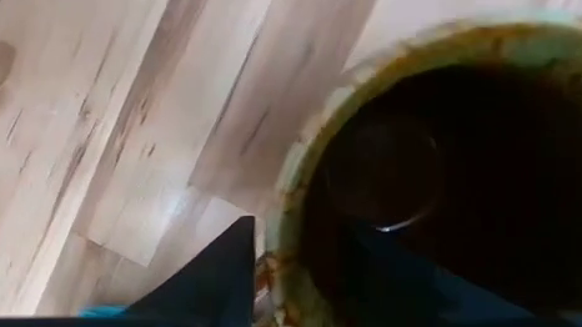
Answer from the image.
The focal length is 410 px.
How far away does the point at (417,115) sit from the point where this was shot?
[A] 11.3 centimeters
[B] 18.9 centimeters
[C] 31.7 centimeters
B
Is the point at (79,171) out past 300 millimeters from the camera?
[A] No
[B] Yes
A
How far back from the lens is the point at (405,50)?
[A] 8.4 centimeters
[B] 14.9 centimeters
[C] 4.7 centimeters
A
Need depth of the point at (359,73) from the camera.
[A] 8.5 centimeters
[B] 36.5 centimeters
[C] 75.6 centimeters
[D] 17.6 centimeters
A
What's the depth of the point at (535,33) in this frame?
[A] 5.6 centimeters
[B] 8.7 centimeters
B
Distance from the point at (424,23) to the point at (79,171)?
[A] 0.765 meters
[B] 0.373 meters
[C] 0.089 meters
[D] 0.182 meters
D
